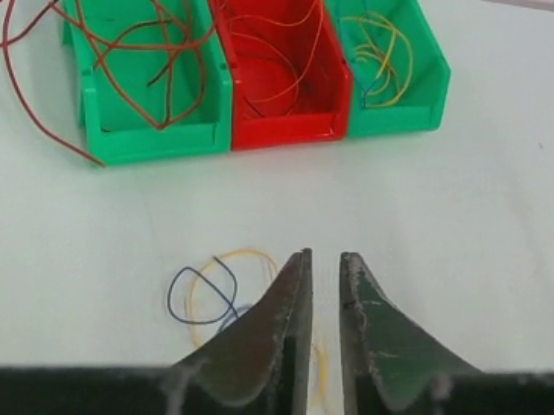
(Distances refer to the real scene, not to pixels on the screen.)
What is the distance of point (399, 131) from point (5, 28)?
388 mm

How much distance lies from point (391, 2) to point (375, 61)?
6.9 centimetres

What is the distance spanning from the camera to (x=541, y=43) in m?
0.819

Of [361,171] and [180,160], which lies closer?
[180,160]

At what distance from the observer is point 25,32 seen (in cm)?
56.3

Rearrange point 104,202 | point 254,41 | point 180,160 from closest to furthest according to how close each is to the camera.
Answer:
point 104,202 < point 180,160 < point 254,41

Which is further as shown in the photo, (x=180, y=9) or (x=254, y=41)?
(x=254, y=41)

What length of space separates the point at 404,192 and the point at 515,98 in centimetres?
25.0

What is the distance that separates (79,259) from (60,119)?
0.132 metres

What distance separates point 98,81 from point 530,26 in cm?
61.4

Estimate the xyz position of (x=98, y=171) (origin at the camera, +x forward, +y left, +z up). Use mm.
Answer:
(528, 153, 32)

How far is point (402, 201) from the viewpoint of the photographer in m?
0.617

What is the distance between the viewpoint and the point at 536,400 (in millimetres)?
33

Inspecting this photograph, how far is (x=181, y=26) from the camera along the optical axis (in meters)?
0.550

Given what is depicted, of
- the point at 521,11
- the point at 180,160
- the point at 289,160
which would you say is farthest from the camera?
the point at 521,11

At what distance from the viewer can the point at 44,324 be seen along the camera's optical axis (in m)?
0.462

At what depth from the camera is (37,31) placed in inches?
22.39

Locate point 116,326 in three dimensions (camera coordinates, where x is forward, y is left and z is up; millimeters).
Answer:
(477, 124, -92)

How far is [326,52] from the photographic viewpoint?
582mm

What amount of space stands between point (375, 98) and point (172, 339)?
347 millimetres

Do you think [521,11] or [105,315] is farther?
[521,11]

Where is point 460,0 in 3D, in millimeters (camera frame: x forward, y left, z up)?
(798, -254, 287)

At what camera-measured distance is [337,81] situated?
22.51 inches
